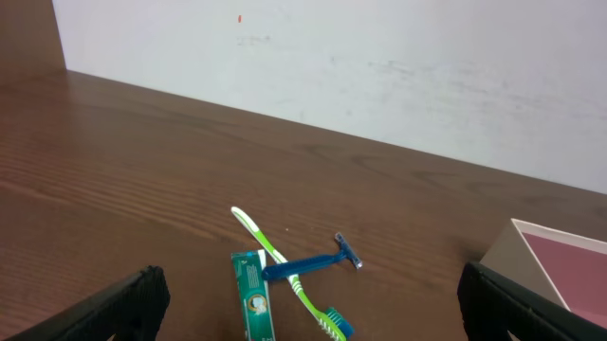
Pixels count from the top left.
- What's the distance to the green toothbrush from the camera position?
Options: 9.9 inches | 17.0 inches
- 9.9 inches
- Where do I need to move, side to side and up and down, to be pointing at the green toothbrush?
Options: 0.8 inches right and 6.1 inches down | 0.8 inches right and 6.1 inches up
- 0.8 inches right and 6.1 inches down
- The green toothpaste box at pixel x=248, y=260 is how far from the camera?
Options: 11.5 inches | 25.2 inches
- 11.5 inches
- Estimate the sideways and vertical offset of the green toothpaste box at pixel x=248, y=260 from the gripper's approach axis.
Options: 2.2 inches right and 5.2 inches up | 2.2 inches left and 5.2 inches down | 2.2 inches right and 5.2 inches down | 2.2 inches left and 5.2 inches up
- 2.2 inches left and 5.2 inches down
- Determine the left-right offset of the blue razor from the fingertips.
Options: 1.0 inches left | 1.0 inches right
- 1.0 inches left
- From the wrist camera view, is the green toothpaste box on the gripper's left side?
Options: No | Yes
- Yes
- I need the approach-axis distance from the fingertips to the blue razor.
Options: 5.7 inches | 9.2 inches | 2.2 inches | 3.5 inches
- 5.7 inches
